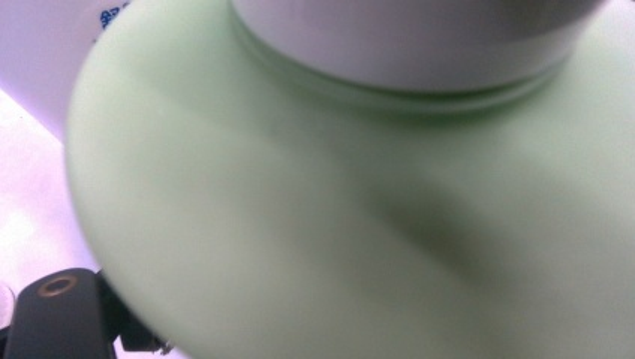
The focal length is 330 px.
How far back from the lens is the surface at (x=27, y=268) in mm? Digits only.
215

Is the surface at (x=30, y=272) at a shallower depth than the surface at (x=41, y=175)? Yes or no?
Yes

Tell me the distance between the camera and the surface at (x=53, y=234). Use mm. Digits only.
229

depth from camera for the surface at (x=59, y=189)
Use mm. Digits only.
249

